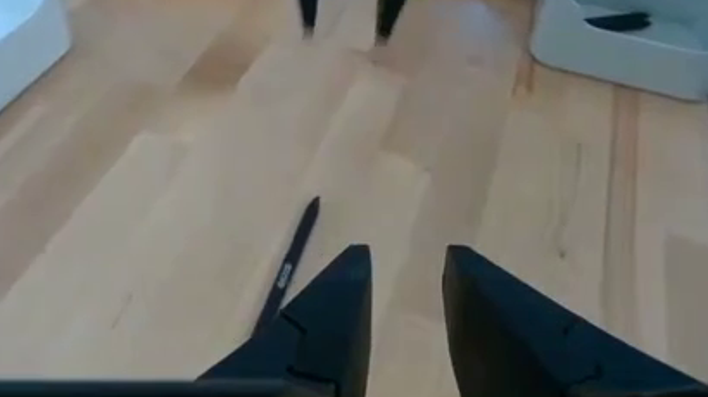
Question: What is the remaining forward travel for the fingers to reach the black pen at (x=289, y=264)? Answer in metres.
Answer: That'd be 0.254 metres.

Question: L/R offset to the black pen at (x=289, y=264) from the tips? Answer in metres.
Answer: Looks like 0.057 metres to the left.

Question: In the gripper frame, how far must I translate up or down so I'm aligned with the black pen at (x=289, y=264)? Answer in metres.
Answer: Shift 0.133 metres down.

